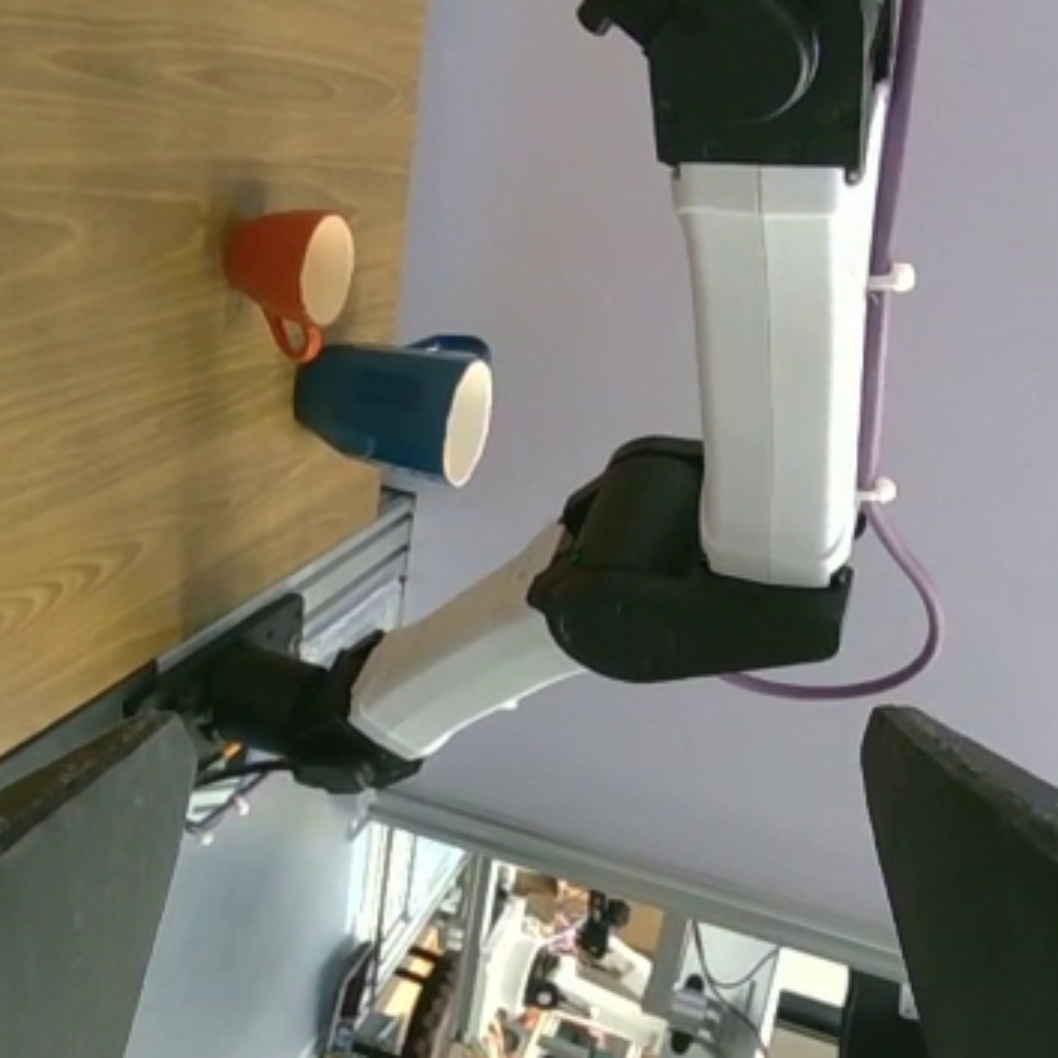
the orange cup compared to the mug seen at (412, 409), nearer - the orange cup
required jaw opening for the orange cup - 0.068 m
